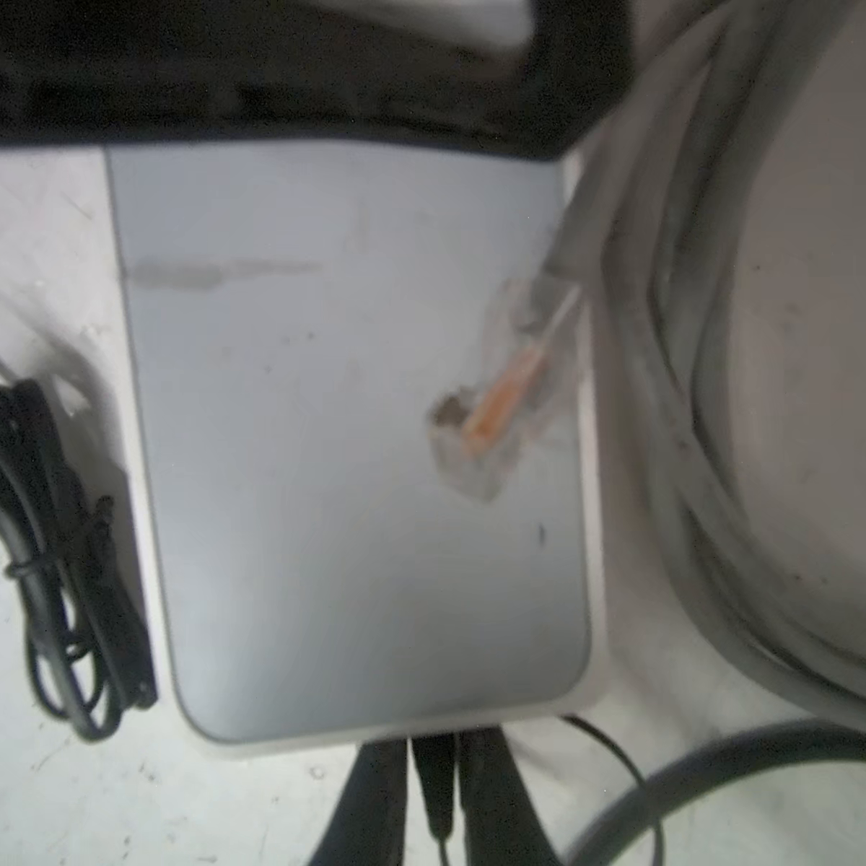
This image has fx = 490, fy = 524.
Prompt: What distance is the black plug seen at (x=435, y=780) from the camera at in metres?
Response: 0.08

